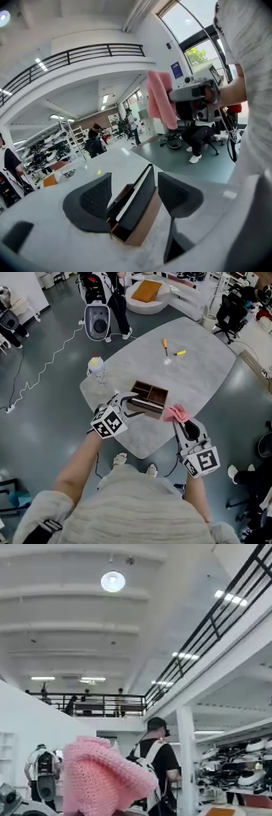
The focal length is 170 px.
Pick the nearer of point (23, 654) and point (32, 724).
Point (32, 724).

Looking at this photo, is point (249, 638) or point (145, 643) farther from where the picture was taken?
Point (145, 643).

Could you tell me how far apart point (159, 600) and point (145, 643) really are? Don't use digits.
One hundred seventy-two centimetres.

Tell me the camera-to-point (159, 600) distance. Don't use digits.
Five hundred fifty-three centimetres.

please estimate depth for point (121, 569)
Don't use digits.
Five hundred two centimetres.

